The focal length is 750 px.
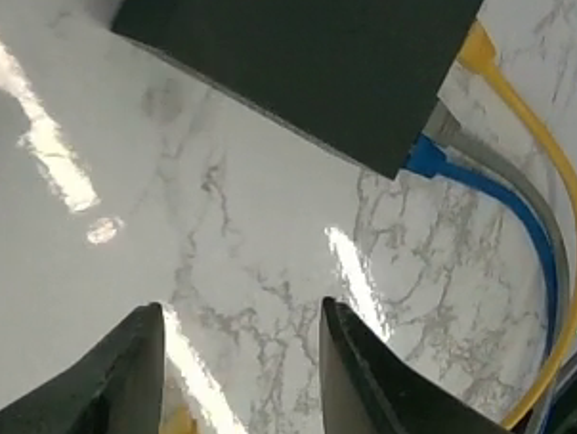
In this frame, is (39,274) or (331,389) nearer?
(331,389)

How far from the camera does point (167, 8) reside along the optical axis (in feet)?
0.566

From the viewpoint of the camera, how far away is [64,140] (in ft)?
0.628

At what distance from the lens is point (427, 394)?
9.8 centimetres

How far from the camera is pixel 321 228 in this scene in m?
0.265

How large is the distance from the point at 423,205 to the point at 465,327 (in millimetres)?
82

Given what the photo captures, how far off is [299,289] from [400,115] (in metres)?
0.074

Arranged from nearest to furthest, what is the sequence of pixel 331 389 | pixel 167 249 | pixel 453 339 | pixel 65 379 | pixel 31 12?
pixel 65 379
pixel 331 389
pixel 31 12
pixel 167 249
pixel 453 339

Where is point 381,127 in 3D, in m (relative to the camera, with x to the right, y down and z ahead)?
(0.028, -0.027, 0.228)

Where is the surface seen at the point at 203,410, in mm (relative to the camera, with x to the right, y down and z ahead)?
(-30, 67, 259)

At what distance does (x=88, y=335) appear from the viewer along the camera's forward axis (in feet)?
0.713

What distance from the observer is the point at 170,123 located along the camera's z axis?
211 mm

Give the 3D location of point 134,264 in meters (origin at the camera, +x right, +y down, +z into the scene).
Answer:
(-0.046, 0.014, 0.219)

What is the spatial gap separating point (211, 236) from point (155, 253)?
0.020 metres

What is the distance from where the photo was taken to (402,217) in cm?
29.2

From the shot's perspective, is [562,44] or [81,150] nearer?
[81,150]

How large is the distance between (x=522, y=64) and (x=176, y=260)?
0.550 feet

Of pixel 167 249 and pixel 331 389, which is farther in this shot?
pixel 167 249

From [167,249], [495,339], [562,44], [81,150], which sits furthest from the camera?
[495,339]

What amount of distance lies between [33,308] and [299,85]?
9.5 centimetres

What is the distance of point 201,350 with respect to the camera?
0.249 m

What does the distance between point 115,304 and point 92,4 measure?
3.41 inches

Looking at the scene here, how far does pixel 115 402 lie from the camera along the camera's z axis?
93mm
